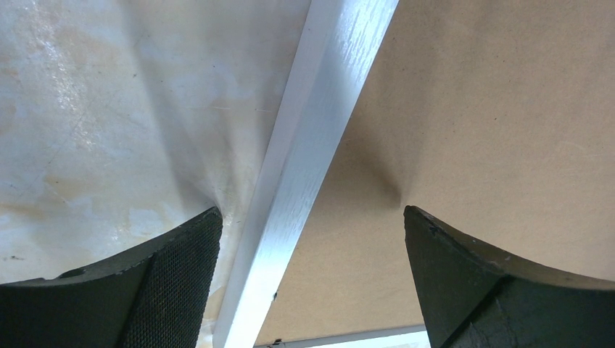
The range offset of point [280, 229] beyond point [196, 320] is 1.3 inches.
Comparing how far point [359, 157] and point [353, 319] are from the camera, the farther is point [353, 319].
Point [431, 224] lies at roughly 4.6 inches from the camera.
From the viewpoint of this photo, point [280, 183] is 5.3 inches away.
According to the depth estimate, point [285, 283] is 7.7 inches from the camera.
